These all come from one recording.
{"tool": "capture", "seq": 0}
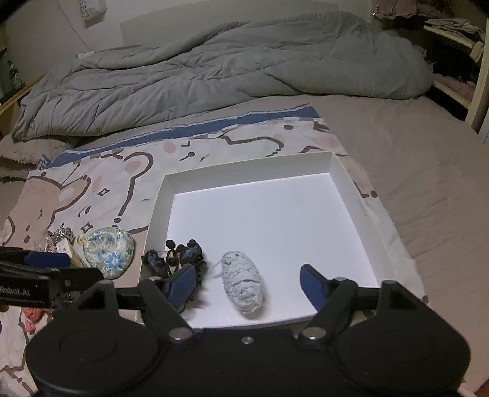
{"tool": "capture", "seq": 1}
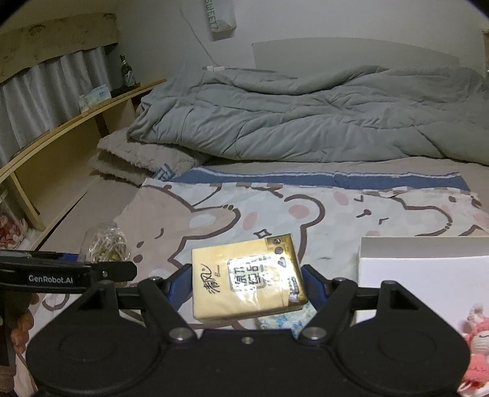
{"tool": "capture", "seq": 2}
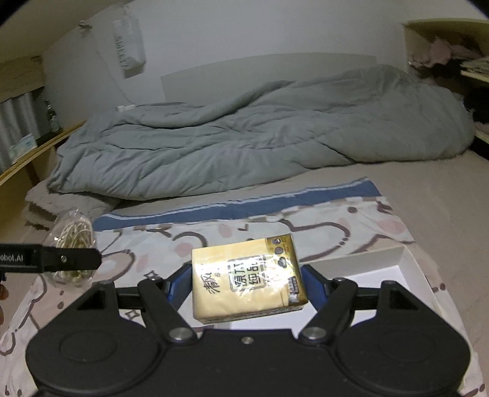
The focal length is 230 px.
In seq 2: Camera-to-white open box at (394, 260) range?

341 millimeters

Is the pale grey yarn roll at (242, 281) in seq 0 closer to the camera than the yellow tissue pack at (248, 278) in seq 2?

no

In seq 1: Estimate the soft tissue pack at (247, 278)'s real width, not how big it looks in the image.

61 millimeters

